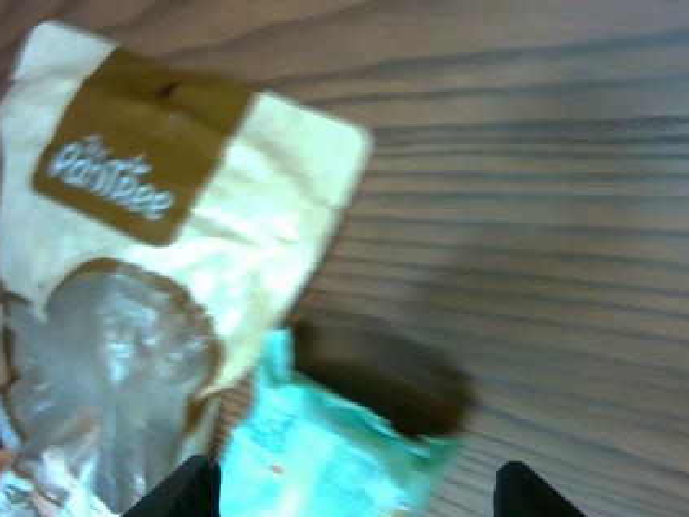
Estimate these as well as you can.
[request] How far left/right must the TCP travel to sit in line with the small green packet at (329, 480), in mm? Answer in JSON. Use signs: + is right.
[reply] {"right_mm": -15}
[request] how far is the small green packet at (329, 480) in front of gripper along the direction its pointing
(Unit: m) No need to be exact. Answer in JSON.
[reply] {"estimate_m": 0.06}
